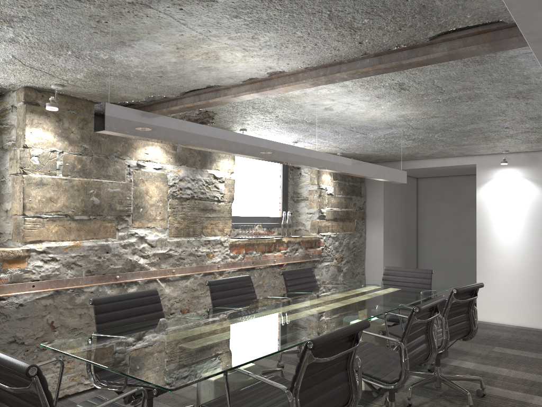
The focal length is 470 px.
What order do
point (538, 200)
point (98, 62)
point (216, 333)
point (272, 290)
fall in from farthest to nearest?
point (538, 200) → point (272, 290) → point (98, 62) → point (216, 333)

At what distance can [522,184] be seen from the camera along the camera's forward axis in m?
5.82

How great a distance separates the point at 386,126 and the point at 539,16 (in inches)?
106

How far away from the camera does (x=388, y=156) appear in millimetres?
6324

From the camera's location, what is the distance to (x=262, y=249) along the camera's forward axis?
5.06 metres

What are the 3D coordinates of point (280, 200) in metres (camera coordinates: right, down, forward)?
(0.12, -0.04, 6.02)

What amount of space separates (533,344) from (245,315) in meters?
3.71

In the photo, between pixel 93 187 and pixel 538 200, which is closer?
pixel 93 187

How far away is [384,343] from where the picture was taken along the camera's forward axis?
360 centimetres

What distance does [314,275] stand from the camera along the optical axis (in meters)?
4.39

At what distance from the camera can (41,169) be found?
3.19m

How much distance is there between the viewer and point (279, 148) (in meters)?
2.78

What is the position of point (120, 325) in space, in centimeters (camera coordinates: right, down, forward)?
(-85, 69, 266)

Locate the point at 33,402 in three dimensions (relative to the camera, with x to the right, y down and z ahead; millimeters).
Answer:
(-785, 656, 1549)

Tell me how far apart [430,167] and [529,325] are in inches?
91.9

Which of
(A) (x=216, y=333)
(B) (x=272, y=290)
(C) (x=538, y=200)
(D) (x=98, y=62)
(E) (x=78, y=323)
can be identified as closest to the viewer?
(A) (x=216, y=333)

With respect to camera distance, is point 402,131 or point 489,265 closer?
point 402,131

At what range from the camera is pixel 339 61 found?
256 cm

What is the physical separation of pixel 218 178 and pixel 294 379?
2.97 metres

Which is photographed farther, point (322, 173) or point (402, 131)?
point (322, 173)

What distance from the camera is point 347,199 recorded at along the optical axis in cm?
663

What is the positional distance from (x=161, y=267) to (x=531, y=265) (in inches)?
176

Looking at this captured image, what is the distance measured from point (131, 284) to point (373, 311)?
194cm
